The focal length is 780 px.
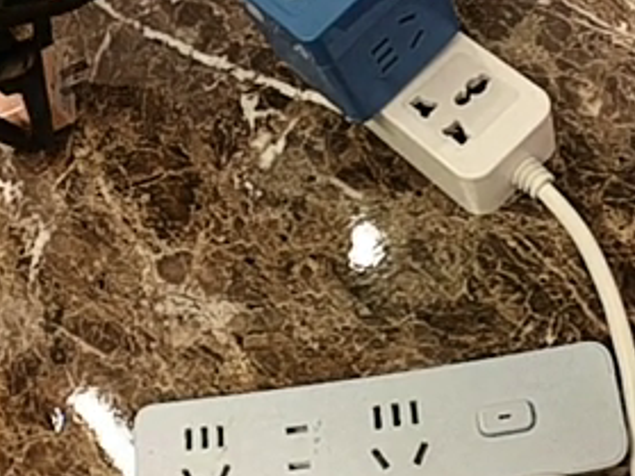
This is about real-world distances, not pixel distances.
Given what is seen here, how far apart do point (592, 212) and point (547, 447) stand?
0.10m

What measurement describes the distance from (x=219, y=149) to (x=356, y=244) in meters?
0.09

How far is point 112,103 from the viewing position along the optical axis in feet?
1.28

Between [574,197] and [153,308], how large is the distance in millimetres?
183

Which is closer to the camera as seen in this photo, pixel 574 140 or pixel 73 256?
pixel 574 140

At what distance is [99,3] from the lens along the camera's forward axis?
1.404 feet

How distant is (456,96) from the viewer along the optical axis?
0.977 feet

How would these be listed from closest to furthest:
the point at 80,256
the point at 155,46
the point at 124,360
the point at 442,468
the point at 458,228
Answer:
the point at 442,468, the point at 458,228, the point at 124,360, the point at 80,256, the point at 155,46

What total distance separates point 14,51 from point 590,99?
0.24 metres

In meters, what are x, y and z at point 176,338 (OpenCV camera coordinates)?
(-0.060, 0.042, 0.324)

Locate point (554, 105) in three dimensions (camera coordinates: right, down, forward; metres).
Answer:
(0.100, -0.056, 0.316)

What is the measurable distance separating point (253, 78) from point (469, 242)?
0.14 m

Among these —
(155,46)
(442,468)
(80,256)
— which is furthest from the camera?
(155,46)

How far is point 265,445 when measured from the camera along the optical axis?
0.27m

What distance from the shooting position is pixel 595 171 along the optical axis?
0.980 ft

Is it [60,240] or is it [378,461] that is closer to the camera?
[378,461]

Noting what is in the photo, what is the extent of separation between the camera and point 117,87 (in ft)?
1.29

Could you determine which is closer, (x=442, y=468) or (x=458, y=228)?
(x=442, y=468)

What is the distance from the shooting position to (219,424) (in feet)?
0.90

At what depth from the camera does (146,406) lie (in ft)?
1.03

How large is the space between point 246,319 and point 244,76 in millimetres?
123

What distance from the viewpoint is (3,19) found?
0.29 m

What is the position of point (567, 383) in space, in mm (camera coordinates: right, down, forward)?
(81, 49, 243)
